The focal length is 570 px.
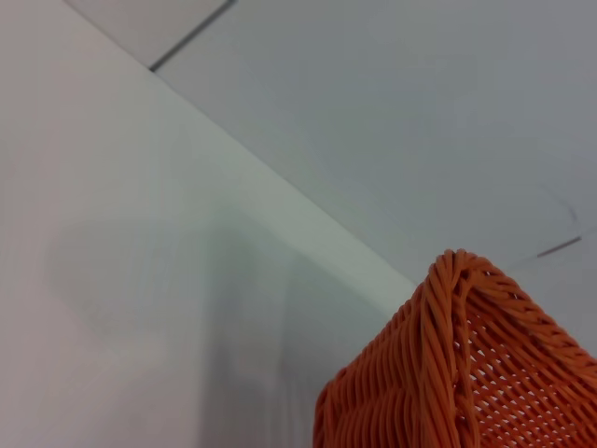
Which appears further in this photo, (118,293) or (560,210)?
(560,210)

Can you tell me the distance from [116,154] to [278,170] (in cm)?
16.6

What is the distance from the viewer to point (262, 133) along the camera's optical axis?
0.410 m

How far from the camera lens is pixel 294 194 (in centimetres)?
45.2

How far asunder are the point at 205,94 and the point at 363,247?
0.218 m

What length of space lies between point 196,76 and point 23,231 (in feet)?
0.581

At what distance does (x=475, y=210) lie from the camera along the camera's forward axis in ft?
1.628

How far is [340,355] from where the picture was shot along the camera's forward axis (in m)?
0.393

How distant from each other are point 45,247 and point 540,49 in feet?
1.030

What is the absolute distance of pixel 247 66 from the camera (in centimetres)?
36.3

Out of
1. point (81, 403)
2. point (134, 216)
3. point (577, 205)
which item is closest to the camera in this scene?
point (81, 403)

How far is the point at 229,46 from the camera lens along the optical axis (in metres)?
0.350

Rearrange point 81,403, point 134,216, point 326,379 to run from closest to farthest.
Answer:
1. point 81,403
2. point 134,216
3. point 326,379

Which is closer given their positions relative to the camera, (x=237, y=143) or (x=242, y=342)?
(x=242, y=342)

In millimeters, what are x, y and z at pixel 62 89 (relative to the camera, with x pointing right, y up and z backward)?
(-114, 69, -286)

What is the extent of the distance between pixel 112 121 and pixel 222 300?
0.369 feet

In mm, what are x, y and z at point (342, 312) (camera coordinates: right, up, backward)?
(38, -64, -427)

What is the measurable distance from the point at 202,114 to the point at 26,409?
244mm

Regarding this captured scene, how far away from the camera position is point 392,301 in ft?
1.696

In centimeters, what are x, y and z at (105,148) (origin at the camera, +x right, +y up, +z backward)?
(-9.5, 4.0, -29.1)

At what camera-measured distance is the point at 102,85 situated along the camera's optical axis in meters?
0.314

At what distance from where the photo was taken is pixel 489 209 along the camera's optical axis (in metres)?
0.496

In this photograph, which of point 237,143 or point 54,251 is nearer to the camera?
point 54,251
